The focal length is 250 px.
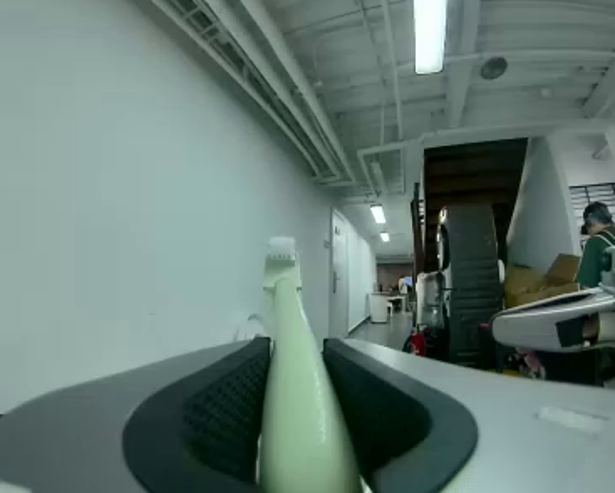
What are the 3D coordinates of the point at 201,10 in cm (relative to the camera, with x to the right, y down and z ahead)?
(-56.1, -126.5, 97.0)

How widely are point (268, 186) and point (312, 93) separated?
0.764 meters

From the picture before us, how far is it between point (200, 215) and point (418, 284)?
2.854m

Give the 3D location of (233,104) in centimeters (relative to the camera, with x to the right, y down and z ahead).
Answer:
(-48.1, -92.9, 147.4)

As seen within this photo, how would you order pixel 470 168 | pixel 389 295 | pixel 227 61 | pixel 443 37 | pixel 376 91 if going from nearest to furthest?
pixel 443 37, pixel 227 61, pixel 376 91, pixel 470 168, pixel 389 295

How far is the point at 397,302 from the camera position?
4.460 meters

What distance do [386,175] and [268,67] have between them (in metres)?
2.304

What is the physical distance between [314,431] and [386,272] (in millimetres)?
4823

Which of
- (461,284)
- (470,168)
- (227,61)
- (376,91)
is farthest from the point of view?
(470,168)

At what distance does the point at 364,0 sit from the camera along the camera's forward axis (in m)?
1.074

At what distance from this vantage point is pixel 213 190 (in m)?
1.339

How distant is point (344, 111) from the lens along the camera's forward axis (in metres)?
2.116

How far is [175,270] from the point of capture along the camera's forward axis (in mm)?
1094

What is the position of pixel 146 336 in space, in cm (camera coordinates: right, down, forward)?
(-66.7, 39.0, 93.4)

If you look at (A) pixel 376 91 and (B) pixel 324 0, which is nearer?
(B) pixel 324 0

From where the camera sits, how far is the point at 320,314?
2.926 metres

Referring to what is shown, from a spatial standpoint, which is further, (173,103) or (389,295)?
(389,295)

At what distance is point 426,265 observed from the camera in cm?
366.3

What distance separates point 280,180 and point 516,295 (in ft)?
7.332

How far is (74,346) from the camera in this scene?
2.141 ft

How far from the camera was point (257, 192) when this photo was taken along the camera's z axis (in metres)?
1.753

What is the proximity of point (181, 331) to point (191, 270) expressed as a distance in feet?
0.975

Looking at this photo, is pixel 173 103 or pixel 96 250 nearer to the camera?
pixel 96 250
